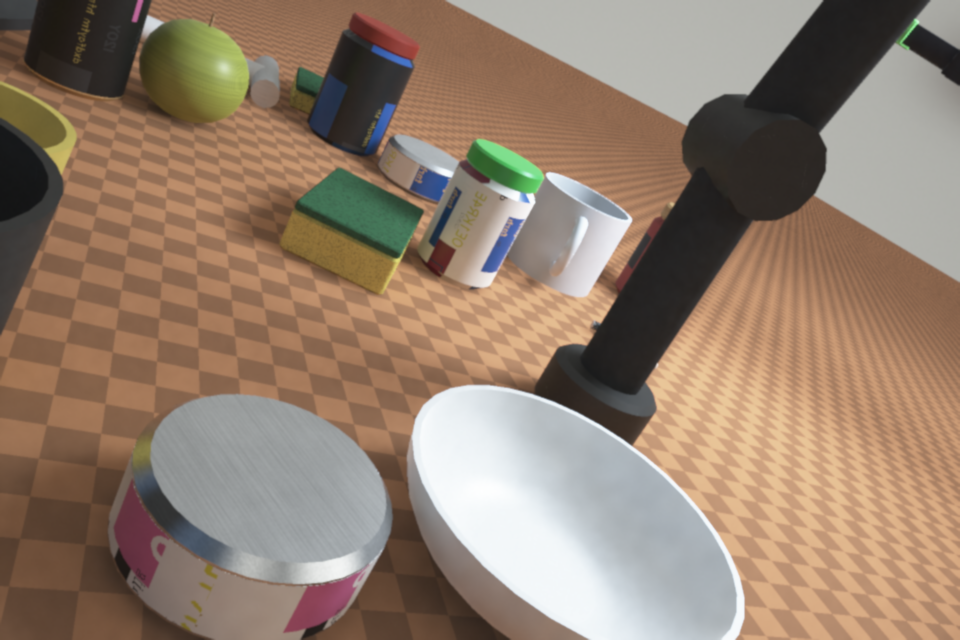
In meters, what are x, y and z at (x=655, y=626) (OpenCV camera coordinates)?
(0.070, 0.123, 0.305)

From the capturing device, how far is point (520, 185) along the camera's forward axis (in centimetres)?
53.3

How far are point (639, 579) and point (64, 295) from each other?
28.0cm

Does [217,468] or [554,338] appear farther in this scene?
[554,338]

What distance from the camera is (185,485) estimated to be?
0.221 m

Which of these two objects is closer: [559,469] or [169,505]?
[169,505]

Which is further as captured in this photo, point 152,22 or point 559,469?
point 152,22

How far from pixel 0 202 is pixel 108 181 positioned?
28.4cm

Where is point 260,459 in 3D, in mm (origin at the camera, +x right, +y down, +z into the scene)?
(-71, 45, 245)

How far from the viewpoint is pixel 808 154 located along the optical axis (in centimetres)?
37.7

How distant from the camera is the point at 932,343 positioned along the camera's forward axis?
1.560 metres

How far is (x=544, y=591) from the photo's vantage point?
0.305 metres

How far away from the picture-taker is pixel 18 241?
0.494 feet

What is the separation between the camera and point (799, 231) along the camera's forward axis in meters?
2.369

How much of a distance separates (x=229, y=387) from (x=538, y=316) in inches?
12.01

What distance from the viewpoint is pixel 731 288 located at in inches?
41.58

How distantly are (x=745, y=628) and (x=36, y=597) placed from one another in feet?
0.971
